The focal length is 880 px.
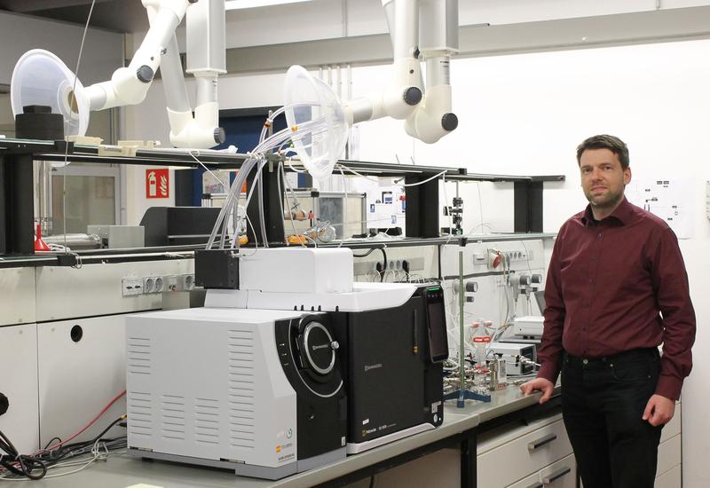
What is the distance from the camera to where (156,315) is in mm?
2180

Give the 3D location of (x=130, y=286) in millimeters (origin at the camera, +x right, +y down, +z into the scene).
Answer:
(-628, 118, 2461)

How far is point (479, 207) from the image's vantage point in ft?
15.8

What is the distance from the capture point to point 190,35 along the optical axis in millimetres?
2670

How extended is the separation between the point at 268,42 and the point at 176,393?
13.2ft

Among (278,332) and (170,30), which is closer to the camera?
(278,332)

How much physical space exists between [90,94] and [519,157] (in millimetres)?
2802

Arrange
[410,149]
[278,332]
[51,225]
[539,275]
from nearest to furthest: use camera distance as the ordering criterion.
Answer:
[278,332] < [51,225] < [539,275] < [410,149]

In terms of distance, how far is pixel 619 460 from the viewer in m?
2.75

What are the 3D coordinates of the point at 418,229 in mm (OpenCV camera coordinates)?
(261, -60, 3607)

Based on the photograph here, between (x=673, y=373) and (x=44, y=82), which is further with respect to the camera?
(x=673, y=373)

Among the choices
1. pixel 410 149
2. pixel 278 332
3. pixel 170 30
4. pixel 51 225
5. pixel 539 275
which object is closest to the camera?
pixel 278 332

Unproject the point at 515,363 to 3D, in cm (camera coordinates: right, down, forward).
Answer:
(62, 46, 340)

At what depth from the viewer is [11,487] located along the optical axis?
1.99 m

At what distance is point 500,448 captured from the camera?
9.42ft

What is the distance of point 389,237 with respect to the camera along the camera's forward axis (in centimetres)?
355

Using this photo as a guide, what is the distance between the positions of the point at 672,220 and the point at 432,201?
1422mm

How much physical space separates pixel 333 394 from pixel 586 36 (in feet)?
9.43

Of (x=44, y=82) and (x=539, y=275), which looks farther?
(x=539, y=275)

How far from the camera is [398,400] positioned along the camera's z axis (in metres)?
2.34

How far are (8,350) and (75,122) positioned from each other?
62cm

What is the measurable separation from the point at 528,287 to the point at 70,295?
7.87 feet

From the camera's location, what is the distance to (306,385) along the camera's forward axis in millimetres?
2049
